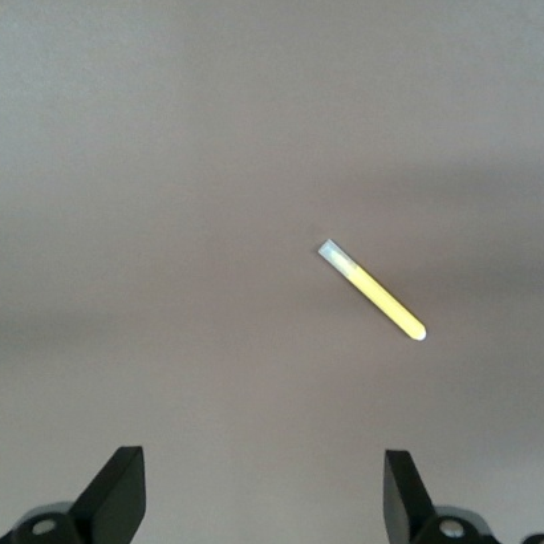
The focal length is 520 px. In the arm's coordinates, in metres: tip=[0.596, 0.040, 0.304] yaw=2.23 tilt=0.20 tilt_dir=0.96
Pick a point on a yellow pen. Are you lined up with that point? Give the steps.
Yellow pen: pixel (335, 255)
Where the gripper would land: (264, 245)
Offset right in the picture ≈ 0.062 m
Offset up in the picture ≈ -0.009 m
Picture right, in the arm's axes = (cos(yaw), sin(yaw)) = (cos(2.23), sin(2.23)) = (-0.612, 0.790)
Picture up, in the arm's axes = (-sin(yaw), cos(yaw)) = (-0.790, -0.612)
Move = offset right * picture right + offset up * picture up = 0.062 * (-0.612, 0.790) + (-0.009) * (-0.790, -0.612) = (-0.031, 0.054) m
New position = tip + move = (0.596, 0.040) + (-0.031, 0.054) = (0.565, 0.094) m
Length of the move = sqrt((-0.031)^2 + 0.054^2) = 0.062 m
Lined up (within 0.02 m)? 0.062 >= 0.02, so no
